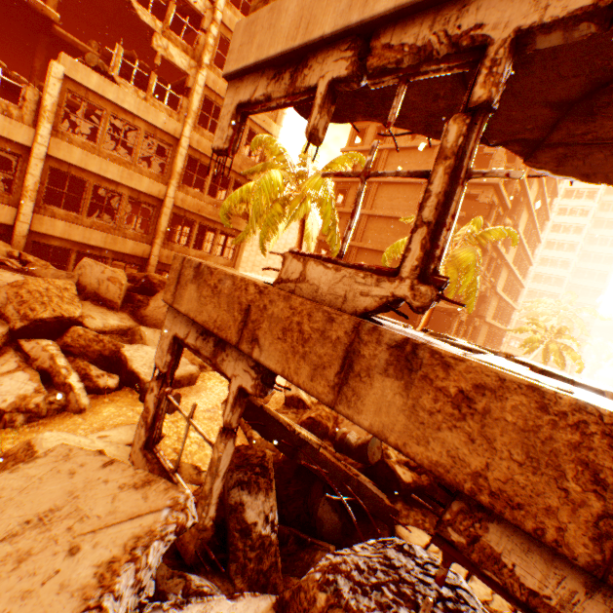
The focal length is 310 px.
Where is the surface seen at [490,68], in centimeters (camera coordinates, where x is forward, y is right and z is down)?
(196, 116, -149)

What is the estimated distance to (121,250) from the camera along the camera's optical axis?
1466cm

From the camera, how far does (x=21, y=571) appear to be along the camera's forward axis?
2.04 metres

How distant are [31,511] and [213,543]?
2095 millimetres

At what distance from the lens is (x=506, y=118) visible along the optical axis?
364cm

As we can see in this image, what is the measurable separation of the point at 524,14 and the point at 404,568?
13.2 ft

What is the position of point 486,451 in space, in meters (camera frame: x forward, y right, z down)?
(1.62, 0.94, 0.75)

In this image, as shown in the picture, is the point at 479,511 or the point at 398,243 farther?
the point at 398,243

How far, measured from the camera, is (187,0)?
14.0 metres

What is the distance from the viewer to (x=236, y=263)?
19.4 metres

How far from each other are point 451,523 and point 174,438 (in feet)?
21.1

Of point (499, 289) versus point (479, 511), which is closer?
point (479, 511)

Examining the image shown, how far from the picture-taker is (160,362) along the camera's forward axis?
167 inches

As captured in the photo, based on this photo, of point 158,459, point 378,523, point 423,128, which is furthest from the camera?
point 378,523

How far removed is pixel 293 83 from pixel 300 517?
619cm

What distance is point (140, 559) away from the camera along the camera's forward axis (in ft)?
7.13

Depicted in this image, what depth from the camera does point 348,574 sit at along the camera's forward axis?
8.07 feet

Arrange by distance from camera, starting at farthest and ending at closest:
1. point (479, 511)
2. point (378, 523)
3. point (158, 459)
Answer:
point (378, 523)
point (158, 459)
point (479, 511)

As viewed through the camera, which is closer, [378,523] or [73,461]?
[73,461]

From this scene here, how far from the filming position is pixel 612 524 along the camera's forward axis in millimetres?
1302

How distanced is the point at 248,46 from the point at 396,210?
26206 mm

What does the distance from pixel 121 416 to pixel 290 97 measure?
7109mm

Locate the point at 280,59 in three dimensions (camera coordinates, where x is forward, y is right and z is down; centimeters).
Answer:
(333, -28, -263)
